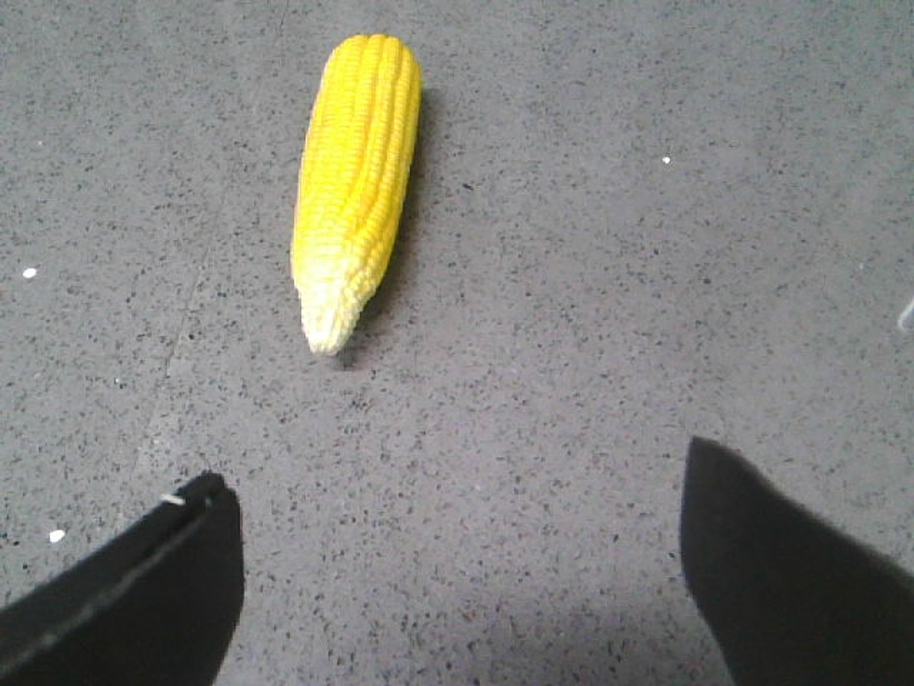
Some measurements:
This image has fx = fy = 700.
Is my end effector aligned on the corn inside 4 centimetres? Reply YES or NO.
NO.
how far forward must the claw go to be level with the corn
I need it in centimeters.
22.6 centimetres or so.
